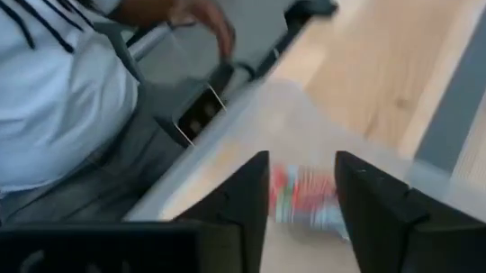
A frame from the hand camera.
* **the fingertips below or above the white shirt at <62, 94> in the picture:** below
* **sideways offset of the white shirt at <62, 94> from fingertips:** left: 12 inches
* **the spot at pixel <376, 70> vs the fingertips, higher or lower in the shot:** higher
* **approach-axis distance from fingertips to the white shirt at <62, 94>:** 11 inches
